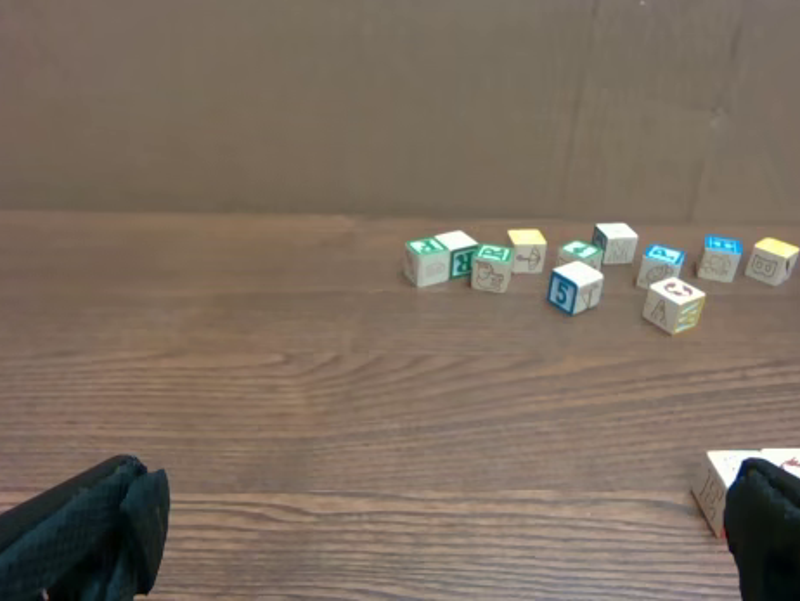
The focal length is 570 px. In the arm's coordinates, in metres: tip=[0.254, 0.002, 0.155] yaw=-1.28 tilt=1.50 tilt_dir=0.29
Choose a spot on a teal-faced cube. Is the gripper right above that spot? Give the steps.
Teal-faced cube: at (490, 274)
Spot straight below the gripper: below the picture
Gap right in the picture ≈ 0.060 m
Gap up in the picture ≈ 0.358 m
Picture right, in the arm's axes = (cos(yaw), sin(yaw)) = (cos(-1.28), sin(-1.28)) = (0.287, -0.958)
Picture up, in the arm's axes = (-sin(yaw), cos(yaw)) = (0.958, 0.287)
Move = gap right × picture right + gap up × picture up = 0.060 × (0.287, -0.958) + 0.358 × (0.958, 0.287) = (0.360, 0.045) m
Goal = tip + move = (0.254, 0.002) + (0.360, 0.045) = (0.614, 0.047) m
Length of the move = √(0.360² + 0.045²) = 0.363 m
Lined up (within 0.02 m)? 0.363 ≥ 0.02, so no
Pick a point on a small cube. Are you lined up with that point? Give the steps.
Small cube: at (575, 283)
Spot straight below the gripper: below the picture
Gap right in the picture ≈ 0.123 m
Gap up in the picture ≈ 0.324 m
Picture right, in the arm's axes = (cos(yaw), sin(yaw)) = (cos(-1.28), sin(-1.28)) = (0.287, -0.958)
Picture up, in the arm's axes = (-sin(yaw), cos(yaw)) = (0.958, 0.287)
Move = gap right × picture right + gap up × picture up = 0.123 × (0.287, -0.958) + 0.324 × (0.958, 0.287) = (0.346, -0.025) m
Goal = tip + move = (0.254, 0.002) + (0.346, -0.025) = (0.600, -0.023) m
Length of the move = √(0.346² + (-0.025)²) = 0.347 m
Lined up (within 0.02 m)? 0.347 ≥ 0.02, so no
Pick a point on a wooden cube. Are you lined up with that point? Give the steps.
Wooden cube: at (676, 298)
Spot straight below the gripper: below the picture
Gap right in the picture ≈ 0.196 m
Gap up in the picture ≈ 0.305 m
Picture right, in the arm's axes = (cos(yaw), sin(yaw)) = (cos(-1.28), sin(-1.28)) = (0.287, -0.958)
Picture up, in the arm's axes = (-sin(yaw), cos(yaw)) = (0.958, 0.287)
Move = gap right × picture right + gap up × picture up = 0.196 × (0.287, -0.958) + 0.305 × (0.958, 0.287) = (0.348, -0.100) m
Goal = tip + move = (0.254, 0.002) + (0.348, -0.100) = (0.602, -0.098) m
Length of the move = √(0.348² + (-0.100)²) = 0.362 m
Lined up (within 0.02 m)? 0.362 ≥ 0.02, so no
